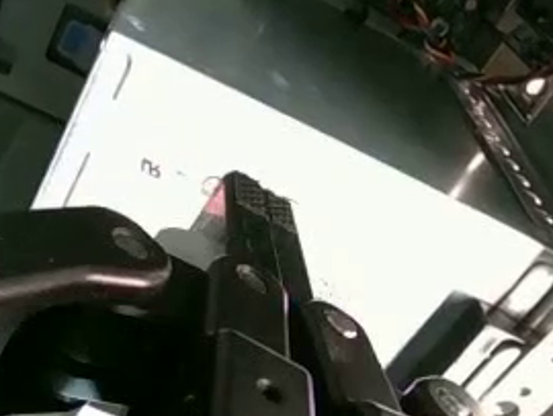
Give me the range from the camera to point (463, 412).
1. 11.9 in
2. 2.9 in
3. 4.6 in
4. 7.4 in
3.
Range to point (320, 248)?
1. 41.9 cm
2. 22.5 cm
2.
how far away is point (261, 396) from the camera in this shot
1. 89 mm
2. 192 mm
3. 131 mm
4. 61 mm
1.
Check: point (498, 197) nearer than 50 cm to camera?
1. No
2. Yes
2.
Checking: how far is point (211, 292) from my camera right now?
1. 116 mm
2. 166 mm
1.
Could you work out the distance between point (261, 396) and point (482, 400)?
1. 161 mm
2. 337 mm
1.
